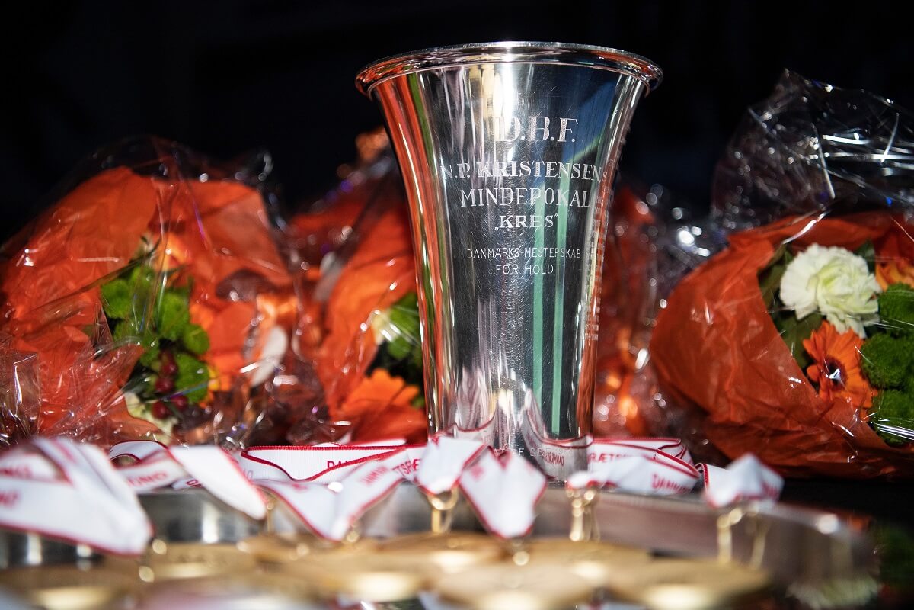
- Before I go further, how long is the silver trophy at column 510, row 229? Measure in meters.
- 0.223 m
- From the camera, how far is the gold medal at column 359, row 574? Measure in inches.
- 24.4 in
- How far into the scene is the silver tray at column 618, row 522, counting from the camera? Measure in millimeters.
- 684 mm
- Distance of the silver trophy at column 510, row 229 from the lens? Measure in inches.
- 29.7 in
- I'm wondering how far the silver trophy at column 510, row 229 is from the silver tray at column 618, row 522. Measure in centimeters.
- 17.1 cm
